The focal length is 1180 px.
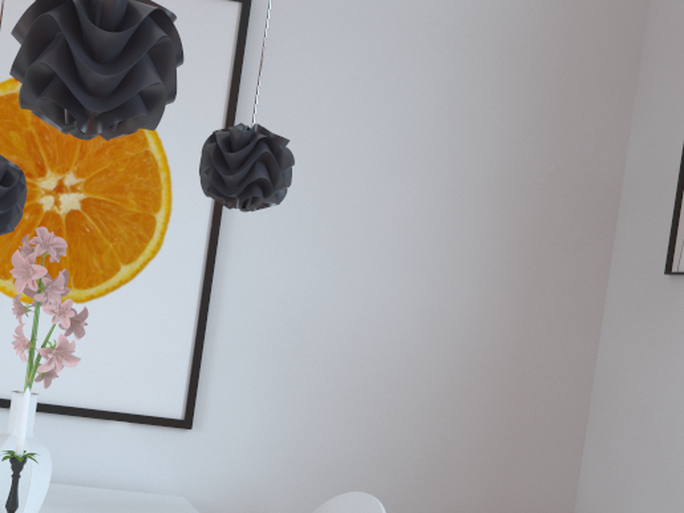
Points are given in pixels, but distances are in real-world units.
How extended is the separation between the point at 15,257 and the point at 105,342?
47 cm

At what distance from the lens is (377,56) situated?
9.75 ft

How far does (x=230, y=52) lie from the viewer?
2.84 metres

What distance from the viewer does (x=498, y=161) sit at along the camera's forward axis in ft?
10.1

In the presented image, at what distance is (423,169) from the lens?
301cm

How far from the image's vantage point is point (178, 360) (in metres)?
2.79

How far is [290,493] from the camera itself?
2.89 m

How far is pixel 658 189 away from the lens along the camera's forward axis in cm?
303

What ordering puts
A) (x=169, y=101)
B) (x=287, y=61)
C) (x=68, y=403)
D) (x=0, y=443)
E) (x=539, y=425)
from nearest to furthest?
(x=169, y=101), (x=0, y=443), (x=68, y=403), (x=287, y=61), (x=539, y=425)

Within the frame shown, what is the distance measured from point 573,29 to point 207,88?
972 millimetres

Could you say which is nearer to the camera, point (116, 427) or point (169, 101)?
point (169, 101)

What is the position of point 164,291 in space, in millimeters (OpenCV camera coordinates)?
(-424, 83, 2785)

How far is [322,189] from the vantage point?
2.92m

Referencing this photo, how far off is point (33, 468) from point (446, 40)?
4.92 ft

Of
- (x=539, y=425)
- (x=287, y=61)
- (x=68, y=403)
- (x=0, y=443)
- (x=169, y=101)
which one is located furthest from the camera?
(x=539, y=425)

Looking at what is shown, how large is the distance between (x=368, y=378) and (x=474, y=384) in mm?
286

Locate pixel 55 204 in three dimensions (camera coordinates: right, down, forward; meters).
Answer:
(-0.67, -0.12, 2.70)

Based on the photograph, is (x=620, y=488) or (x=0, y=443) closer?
(x=0, y=443)

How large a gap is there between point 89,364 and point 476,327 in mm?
990

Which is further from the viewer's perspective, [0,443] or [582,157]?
[582,157]

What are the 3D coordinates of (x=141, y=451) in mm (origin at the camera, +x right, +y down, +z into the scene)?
(-479, 467, 2774)

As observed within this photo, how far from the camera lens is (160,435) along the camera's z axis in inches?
110

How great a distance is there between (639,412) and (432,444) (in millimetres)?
501
